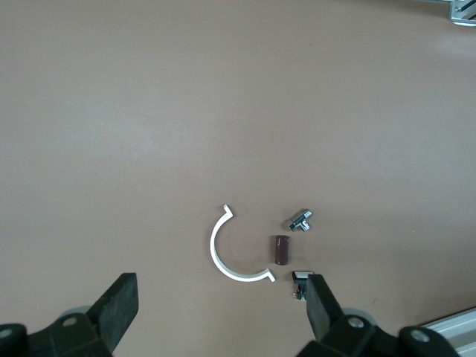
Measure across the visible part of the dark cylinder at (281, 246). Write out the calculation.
True span ≈ 6.6 cm
Edges: (281, 265), (282, 235)
Apparent span = √((282 − 281)² + (265 − 235)²) = 30 px
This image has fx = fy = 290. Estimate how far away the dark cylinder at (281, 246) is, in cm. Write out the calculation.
Distance = focal length × true span ÷ apparent span = 290 × 6.6 ÷ 30 = 63.8 cm
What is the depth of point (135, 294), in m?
0.155
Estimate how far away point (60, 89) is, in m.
0.629
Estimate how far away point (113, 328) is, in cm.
12.3
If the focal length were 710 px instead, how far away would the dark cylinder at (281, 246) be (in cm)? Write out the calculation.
Distance = focal length × true span ÷ apparent span = 710 × 6.6 ÷ 30 = 156.2 cm
